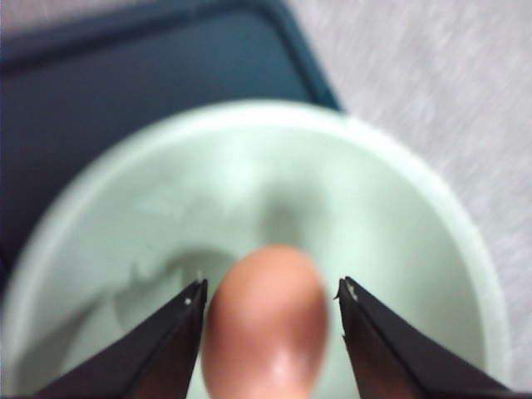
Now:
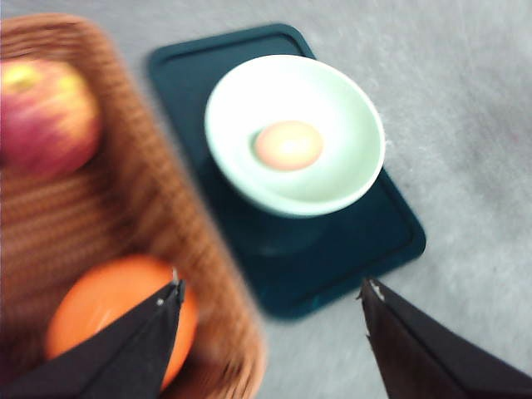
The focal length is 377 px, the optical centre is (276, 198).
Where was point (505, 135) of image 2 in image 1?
out of view
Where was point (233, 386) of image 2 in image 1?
out of view
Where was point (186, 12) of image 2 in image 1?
out of view
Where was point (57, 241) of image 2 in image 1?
out of view
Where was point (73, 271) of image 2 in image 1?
out of view
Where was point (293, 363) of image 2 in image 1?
out of view
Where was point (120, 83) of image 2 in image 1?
out of view
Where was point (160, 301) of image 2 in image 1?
on the gripper
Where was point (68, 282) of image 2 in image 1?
out of view
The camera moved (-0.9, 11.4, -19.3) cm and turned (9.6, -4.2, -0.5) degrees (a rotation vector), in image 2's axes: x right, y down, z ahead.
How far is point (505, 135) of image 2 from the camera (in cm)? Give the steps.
Same point in image 1: out of view, so can't triangulate
Depth: about 42.1 cm
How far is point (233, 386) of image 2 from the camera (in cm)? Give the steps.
Same point in image 1: out of view, so can't triangulate
Depth: about 20.6 cm
